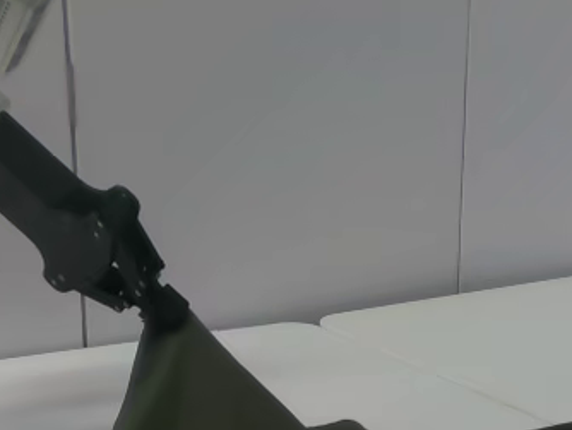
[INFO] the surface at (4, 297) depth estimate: 0.832 m
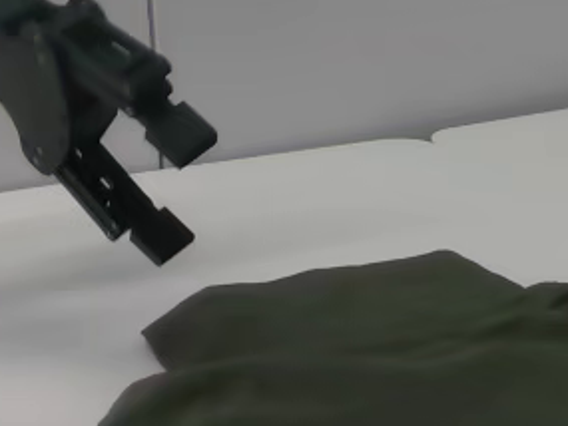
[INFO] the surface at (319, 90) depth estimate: 0.930 m
